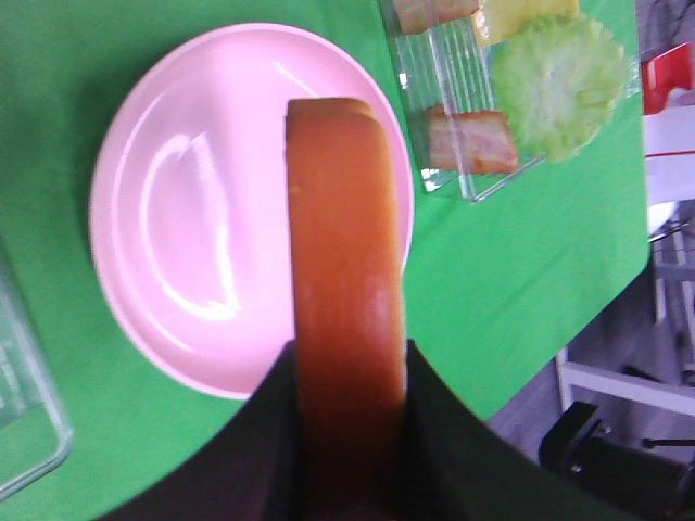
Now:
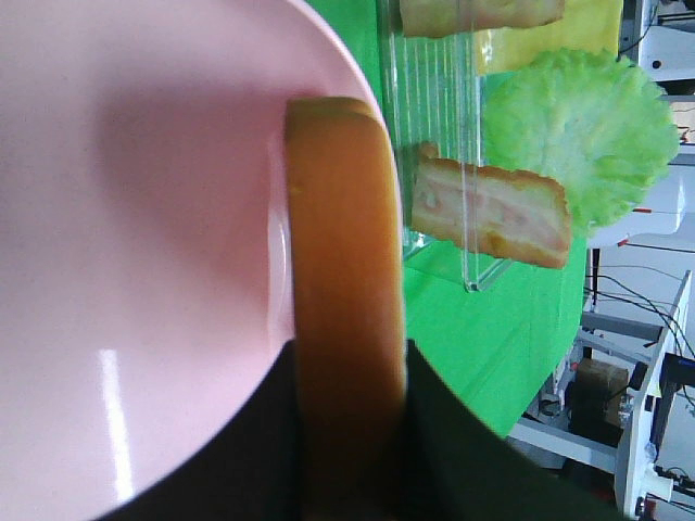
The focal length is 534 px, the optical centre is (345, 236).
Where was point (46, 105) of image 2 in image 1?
[195, 114]
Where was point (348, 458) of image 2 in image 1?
moved
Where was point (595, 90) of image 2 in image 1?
[567, 42]
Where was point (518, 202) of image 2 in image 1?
[485, 132]
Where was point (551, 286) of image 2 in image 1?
[603, 214]
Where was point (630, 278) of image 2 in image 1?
out of view
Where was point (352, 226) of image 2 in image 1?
moved
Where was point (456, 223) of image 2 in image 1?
[454, 155]
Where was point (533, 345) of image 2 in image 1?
[589, 266]
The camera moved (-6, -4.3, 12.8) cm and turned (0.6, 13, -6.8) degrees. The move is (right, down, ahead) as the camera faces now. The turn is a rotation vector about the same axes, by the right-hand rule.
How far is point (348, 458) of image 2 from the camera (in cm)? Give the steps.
In image 1: it moved, so can't triangulate
Depth ≈ 8.4 cm
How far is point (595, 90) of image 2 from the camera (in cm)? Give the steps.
In image 1: (567, 42)
Lens distortion: small
Corrected for the turn = (567, 42) rotated by (-0.6, -13, 6.8) degrees = (454, 80)
Disparity in x = 454 − 595 = -141 px
Pixels from centre = 454 − 345 = 109 px
Depth = (focal length × move right − pixels from centre × move ahead) / disparity = (534 × (-6) − 109 × 12.8) / (-141) = (-3204 − 1395.2) / (-141) = -4599.2 / (-141) = 32.6 cm
